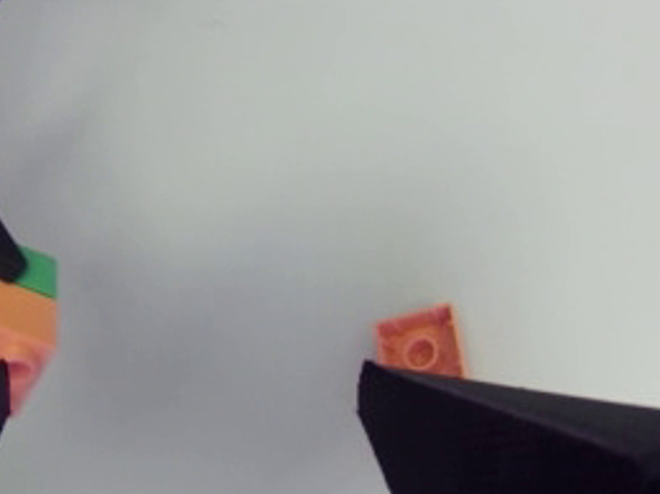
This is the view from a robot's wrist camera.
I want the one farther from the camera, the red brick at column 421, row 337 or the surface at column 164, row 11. The surface at column 164, row 11
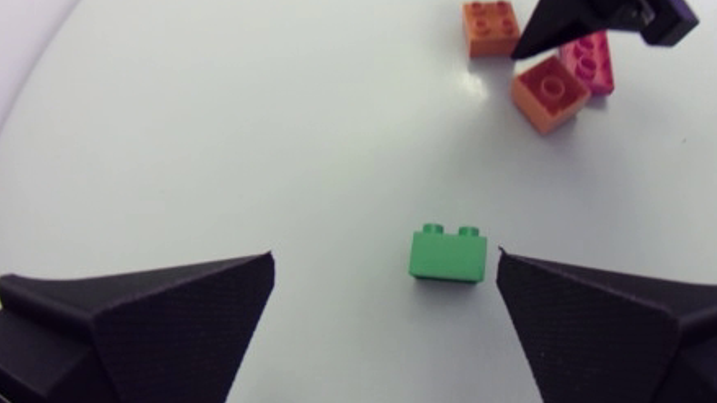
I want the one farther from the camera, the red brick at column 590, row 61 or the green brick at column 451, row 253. The red brick
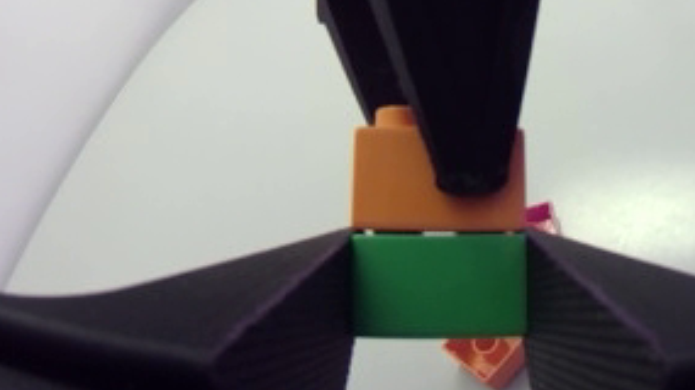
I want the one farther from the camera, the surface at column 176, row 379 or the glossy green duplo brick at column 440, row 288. The glossy green duplo brick at column 440, row 288
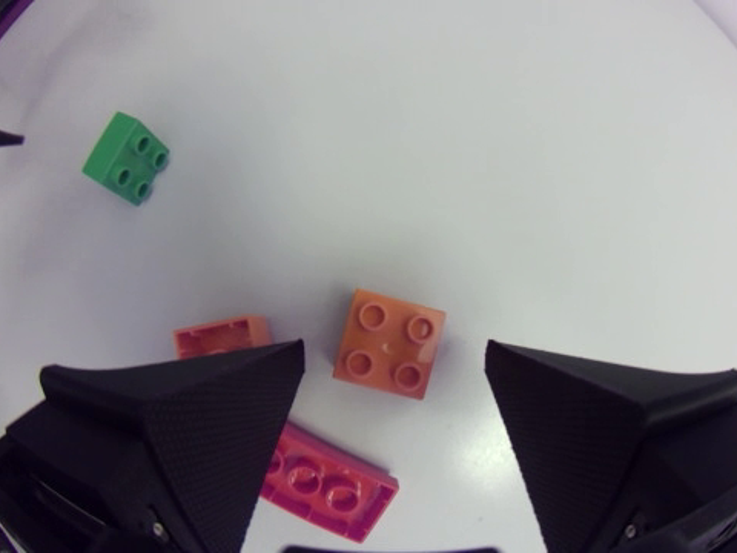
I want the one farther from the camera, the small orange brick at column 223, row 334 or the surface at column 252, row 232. The surface at column 252, row 232
